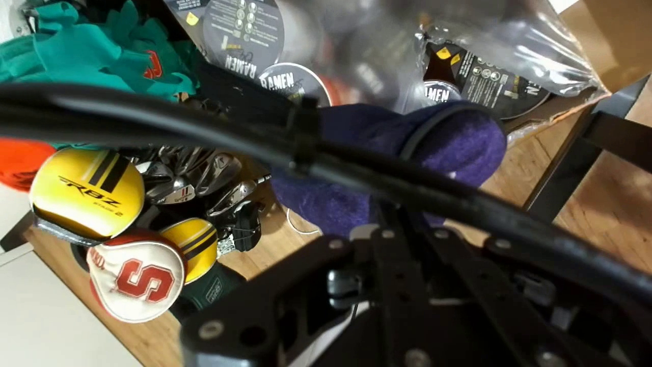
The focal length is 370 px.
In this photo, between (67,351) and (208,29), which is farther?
(67,351)

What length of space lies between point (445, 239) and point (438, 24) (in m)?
0.265

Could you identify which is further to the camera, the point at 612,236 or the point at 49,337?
the point at 49,337

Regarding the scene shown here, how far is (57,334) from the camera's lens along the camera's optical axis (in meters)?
1.827

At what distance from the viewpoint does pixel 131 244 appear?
44.9cm

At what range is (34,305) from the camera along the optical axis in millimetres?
1803

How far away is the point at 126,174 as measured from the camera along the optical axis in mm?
458

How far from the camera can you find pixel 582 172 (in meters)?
1.095

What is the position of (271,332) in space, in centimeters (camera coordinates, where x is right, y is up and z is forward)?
(-1.3, -3.4, 8.7)

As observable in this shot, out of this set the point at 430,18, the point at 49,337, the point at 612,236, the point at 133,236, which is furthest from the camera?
the point at 49,337

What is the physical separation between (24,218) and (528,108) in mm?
2116

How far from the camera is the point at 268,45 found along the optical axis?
38.2 centimetres

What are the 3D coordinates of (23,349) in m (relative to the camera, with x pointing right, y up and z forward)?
(-1.392, -0.753, 1.710)

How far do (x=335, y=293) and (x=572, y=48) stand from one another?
286mm

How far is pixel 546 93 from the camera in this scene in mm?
393

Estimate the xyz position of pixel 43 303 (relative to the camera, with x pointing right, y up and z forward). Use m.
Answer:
(-1.397, -0.581, 1.835)

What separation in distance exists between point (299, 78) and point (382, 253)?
302mm

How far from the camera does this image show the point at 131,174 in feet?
1.518

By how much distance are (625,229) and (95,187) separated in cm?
141.3

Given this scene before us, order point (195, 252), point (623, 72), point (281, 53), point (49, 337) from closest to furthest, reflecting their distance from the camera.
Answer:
1. point (281, 53)
2. point (195, 252)
3. point (623, 72)
4. point (49, 337)

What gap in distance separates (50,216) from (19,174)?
8.4 cm

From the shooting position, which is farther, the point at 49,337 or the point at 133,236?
the point at 49,337

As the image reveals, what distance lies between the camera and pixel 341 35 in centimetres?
45.9
